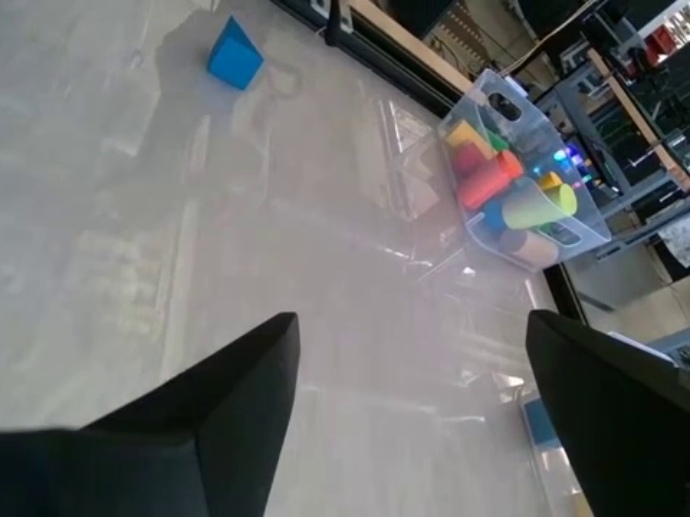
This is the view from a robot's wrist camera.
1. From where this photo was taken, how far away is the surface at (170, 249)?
9.3 in, roughly.
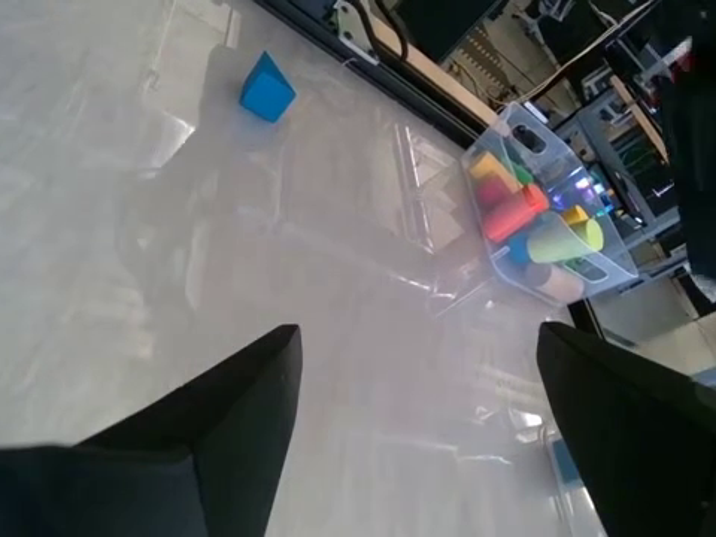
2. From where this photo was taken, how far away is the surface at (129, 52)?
11.8 in, roughly.
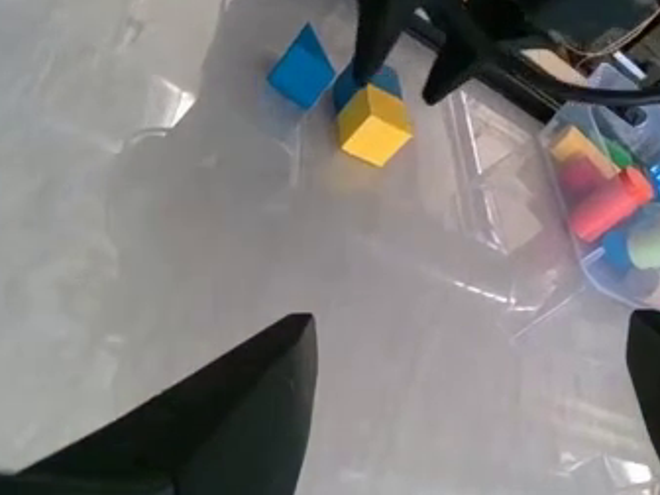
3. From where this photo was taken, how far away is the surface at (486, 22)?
12.9 in, roughly.
